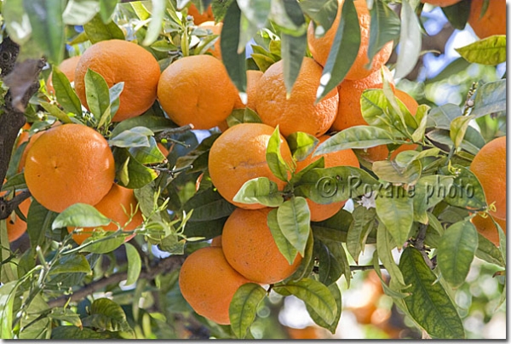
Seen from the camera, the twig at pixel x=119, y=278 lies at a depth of 111 cm.
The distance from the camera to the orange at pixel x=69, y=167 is 82 cm.
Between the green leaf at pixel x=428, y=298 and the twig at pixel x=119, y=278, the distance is 40 cm.
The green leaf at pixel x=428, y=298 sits 83 cm from the camera.
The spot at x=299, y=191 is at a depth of 82 cm.
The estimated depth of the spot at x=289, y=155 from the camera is 82 cm.
